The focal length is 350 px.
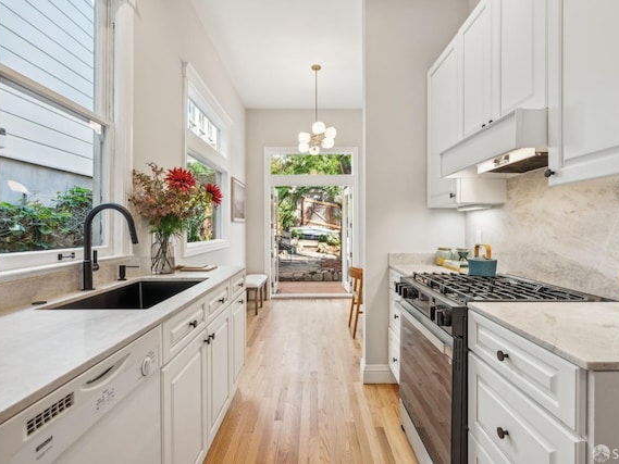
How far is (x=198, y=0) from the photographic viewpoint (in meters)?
3.15

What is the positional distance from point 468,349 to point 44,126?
6.66 feet

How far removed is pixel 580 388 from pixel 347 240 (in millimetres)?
5657

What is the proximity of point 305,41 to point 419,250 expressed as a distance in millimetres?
2620

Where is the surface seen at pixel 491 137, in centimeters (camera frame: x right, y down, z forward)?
(82, -43, 155)

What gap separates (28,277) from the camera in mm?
1359

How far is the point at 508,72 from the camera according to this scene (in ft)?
5.24

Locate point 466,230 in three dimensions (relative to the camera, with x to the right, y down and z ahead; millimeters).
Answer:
(1281, -10, 2802)

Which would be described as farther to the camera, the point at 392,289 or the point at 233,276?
the point at 392,289

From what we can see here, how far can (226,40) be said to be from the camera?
3808 millimetres

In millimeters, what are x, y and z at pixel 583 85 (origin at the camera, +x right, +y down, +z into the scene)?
(930, -498, 1153)

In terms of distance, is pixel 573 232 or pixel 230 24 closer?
pixel 573 232

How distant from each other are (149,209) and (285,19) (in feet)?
8.02

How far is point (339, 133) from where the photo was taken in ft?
19.0

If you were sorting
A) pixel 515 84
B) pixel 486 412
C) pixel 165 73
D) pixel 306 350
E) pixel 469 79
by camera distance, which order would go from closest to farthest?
pixel 486 412
pixel 515 84
pixel 469 79
pixel 165 73
pixel 306 350

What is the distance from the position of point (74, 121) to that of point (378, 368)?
259cm

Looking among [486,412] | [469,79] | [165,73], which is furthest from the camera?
[165,73]

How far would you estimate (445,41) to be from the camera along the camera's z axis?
2776 mm

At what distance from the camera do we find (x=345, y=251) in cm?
672

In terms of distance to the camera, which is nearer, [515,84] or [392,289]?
[515,84]

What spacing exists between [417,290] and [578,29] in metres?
1.27

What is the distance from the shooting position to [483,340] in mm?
1241

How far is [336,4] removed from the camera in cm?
318
